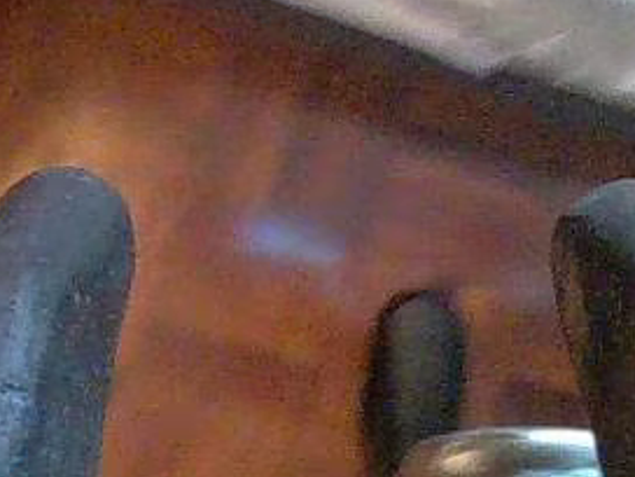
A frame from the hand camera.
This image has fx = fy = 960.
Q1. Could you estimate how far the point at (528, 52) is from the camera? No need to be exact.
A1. 474 mm.

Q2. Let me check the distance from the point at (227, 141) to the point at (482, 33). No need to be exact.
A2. 230 mm.

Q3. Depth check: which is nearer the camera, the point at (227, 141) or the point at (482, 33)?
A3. The point at (482, 33).

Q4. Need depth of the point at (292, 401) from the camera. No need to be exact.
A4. 656 mm.

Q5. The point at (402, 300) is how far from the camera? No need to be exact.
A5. 665 mm.

